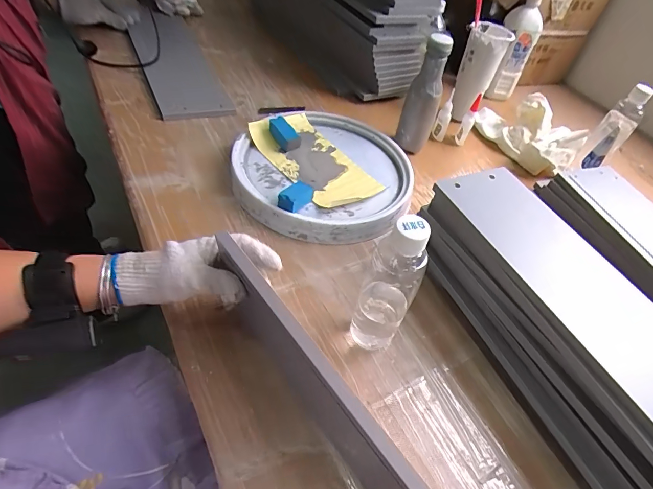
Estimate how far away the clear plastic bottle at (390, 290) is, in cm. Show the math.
Opposite edges: (416, 214), (365, 349)
True span ≈ 15.4 cm
Apparent span = sqrt((416 - 365)^2 + (349 - 214)^2) = 144 px
Focal length ≈ 370 px
Depth = focal length * true span / apparent span = 370 * 15.4 / 144 = 39.6 cm
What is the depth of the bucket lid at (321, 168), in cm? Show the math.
Opposite edges: (231, 177), (413, 177)
True span ≈ 30.2 cm
Apparent span = 413 - 231 = 182 px
Depth = focal length * true span / apparent span = 370 * 30.2 / 182 = 61.4 cm
